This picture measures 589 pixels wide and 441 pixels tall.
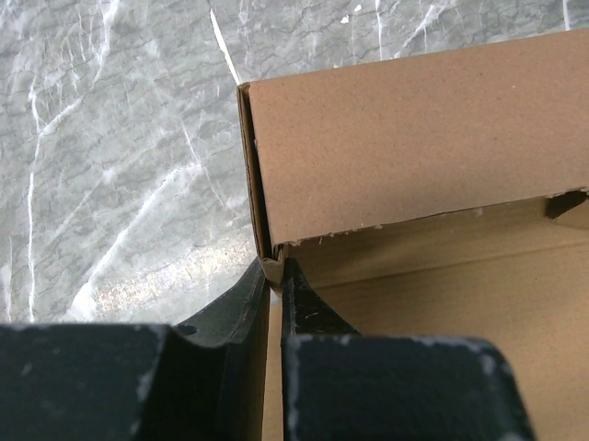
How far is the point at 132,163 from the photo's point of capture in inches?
7.51

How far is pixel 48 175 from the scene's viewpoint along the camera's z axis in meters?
0.190

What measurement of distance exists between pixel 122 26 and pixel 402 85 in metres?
0.177

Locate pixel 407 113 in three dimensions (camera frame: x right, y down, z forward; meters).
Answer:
(0.031, -0.030, 0.099)

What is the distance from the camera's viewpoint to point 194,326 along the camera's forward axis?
3.09 inches

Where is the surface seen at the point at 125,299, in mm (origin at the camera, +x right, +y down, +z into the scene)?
(-85, 39, 182)

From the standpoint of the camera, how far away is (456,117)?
97 mm

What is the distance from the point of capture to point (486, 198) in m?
0.093

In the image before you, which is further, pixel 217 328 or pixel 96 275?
pixel 96 275

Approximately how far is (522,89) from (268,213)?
0.078 m

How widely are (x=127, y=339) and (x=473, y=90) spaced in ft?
0.342

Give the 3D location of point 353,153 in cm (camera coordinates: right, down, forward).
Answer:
(1.6, -1.9, 9.7)

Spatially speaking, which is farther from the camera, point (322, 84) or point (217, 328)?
point (322, 84)

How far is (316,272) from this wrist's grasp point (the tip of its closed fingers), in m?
0.047

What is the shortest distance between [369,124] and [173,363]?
82 millimetres

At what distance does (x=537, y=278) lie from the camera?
0.624ft

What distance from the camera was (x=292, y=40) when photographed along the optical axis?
199 millimetres

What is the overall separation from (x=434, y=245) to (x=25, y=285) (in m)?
0.217

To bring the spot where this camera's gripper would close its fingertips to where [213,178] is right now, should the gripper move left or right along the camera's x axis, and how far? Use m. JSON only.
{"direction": "left", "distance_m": 0.036}

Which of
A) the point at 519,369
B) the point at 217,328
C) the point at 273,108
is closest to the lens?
the point at 217,328

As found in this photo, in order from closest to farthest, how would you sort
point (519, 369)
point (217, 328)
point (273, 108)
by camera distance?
point (217, 328)
point (273, 108)
point (519, 369)

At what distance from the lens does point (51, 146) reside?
0.631ft

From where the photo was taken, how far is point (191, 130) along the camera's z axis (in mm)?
193

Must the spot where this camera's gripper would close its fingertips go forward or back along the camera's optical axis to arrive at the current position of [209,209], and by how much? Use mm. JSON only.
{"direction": "forward", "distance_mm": 38}

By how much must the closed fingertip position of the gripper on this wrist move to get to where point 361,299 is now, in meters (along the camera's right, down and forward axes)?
(0.042, 0.023, 0.041)

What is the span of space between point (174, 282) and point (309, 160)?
0.117 m

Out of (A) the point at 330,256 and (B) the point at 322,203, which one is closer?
(B) the point at 322,203
